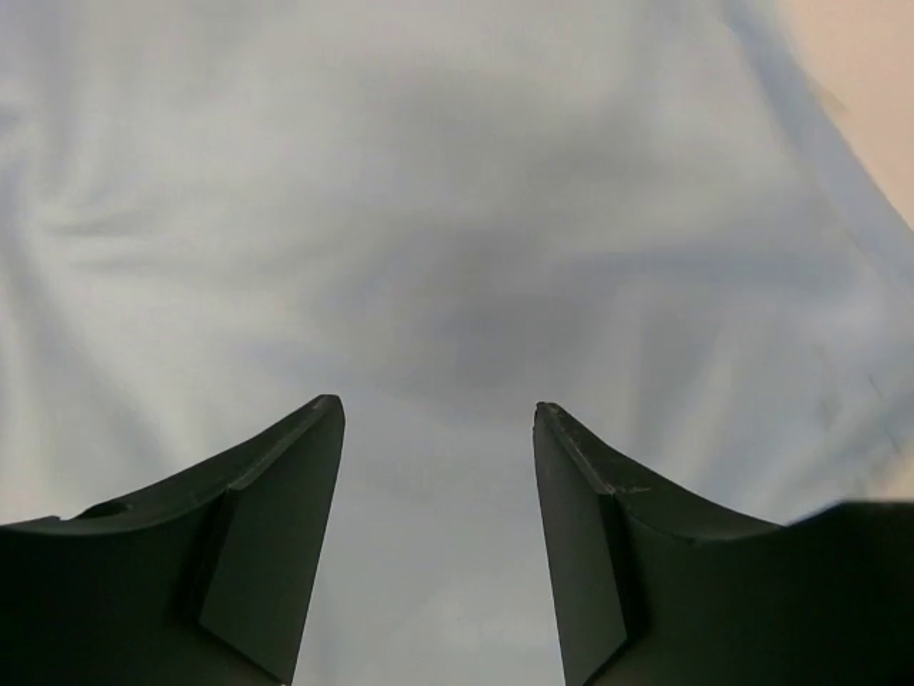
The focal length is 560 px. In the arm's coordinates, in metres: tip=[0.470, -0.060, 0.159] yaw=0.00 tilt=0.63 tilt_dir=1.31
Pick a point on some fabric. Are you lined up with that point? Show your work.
Fabric: pixel (449, 215)
Spot straight below the gripper: (400, 304)
Offset right in the picture ≈ 0.024 m
Offset up in the picture ≈ 0.044 m
Picture right, in the arm's axes = (cos(yaw), sin(yaw)) = (cos(0.00), sin(0.00)) = (1.000, 0.000)
Picture up, in the arm's axes = (-sin(yaw), cos(yaw)) = (0.000, 1.000)
Move = offset right * picture right + offset up * picture up = 0.024 * (1.000, 0.000) + 0.044 * (0.000, 1.000) = (0.024, 0.044) m
Target = tip + move = (0.470, -0.060) + (0.024, 0.044) = (0.494, -0.016) m
Distance to move = sqrt(0.024^2 + 0.044^2) = 0.050 m
Lined up (within 0.02 m)? 0.050 >= 0.02, so no
